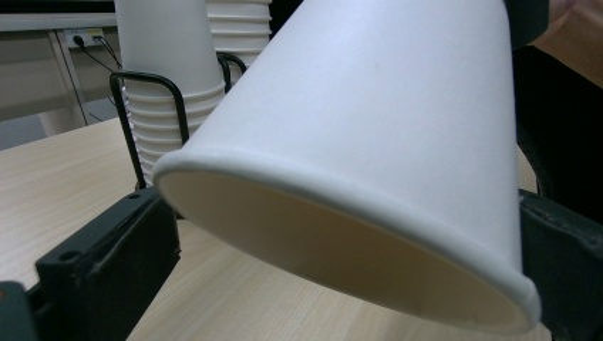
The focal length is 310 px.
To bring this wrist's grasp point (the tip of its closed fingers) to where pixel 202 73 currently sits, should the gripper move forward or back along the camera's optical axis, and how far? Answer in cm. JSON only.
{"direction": "forward", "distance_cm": 13.9}

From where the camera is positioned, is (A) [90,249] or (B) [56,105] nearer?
(A) [90,249]

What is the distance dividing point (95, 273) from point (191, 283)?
0.18m

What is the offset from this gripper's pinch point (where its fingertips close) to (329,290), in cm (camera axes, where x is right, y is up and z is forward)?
(1.0, -7.8, 10.6)

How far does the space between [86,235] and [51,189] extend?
0.34 meters

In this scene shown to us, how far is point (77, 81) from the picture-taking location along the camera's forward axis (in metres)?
1.51

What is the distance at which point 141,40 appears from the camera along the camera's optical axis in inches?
9.09

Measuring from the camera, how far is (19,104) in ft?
4.43

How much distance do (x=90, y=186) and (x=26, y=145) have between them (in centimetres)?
17.7

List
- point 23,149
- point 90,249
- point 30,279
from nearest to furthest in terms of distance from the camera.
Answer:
point 90,249 < point 30,279 < point 23,149

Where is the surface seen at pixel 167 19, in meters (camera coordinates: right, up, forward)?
(-0.100, 0.113, 0.228)

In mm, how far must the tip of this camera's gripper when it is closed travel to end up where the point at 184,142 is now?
180

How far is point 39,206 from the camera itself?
0.979ft

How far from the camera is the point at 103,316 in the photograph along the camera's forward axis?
63mm

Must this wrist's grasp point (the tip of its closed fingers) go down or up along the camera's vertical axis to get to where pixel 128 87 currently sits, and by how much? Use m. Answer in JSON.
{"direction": "up", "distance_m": 0.075}

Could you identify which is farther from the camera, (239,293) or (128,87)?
(128,87)

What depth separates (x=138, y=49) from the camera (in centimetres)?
23.4

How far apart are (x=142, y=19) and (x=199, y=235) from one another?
0.17 meters

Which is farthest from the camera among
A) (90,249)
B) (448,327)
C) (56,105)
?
(56,105)

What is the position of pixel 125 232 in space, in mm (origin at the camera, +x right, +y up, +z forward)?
(-39, -14, 69)

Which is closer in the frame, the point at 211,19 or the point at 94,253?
the point at 94,253

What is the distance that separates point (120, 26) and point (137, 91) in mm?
50

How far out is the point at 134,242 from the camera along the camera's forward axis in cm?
7.0

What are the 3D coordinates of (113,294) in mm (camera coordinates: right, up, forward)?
(-40, -26, 65)

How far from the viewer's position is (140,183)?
0.30m

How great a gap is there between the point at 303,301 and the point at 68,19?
1.79 meters

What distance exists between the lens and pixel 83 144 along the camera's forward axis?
42.2cm
